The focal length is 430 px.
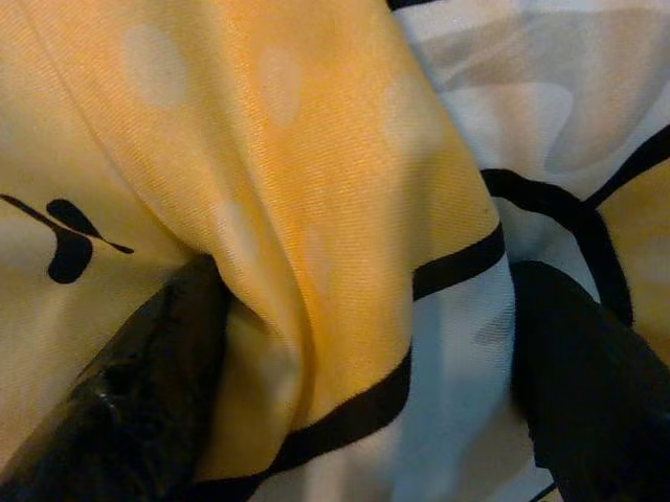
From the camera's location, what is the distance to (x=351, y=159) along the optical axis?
68mm

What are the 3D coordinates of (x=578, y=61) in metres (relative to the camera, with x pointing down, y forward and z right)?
(-0.034, 0.076, 0.044)

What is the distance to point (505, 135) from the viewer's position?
8.0cm

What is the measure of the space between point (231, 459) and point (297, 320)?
0.094 feet

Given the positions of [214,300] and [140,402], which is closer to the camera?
[140,402]

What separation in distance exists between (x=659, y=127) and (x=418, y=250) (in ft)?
0.174

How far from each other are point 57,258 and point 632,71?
0.117m

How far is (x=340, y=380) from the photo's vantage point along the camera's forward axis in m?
0.079

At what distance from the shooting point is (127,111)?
0.242 feet

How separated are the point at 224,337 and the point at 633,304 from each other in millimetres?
92

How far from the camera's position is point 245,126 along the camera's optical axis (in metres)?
0.074

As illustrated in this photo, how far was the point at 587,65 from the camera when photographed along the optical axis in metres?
0.076

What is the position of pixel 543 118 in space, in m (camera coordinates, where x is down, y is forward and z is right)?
(-0.025, 0.080, 0.040)

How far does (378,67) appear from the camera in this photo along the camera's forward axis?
0.221ft

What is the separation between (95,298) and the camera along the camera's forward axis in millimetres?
89

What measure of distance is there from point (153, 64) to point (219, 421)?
66mm

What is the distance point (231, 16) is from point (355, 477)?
0.273ft

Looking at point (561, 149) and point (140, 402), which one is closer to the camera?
point (140, 402)

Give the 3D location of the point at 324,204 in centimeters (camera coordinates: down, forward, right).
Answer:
(-0.7, 7.2, -0.1)

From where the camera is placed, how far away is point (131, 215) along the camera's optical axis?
0.089 metres
